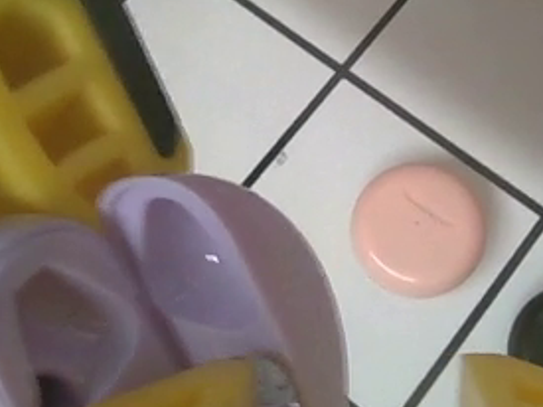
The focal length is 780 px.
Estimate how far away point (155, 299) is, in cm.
9.4
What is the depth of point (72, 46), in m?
0.100
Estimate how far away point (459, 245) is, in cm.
27.7
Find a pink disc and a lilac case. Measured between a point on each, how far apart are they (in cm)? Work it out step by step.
Pink disc: pixel (415, 216), depth: about 28.0 cm
Lilac case: pixel (52, 315), depth: about 9.0 cm
Offset in the image plane: about 6.2 cm
Depth offset = 28.0 - 9.0 = 19.0 cm
Straight-line distance = sqrt(offset in the image plane^2 + depth offset^2) = sqrt(6.2^2 + 19.0^2) = 20.0 cm
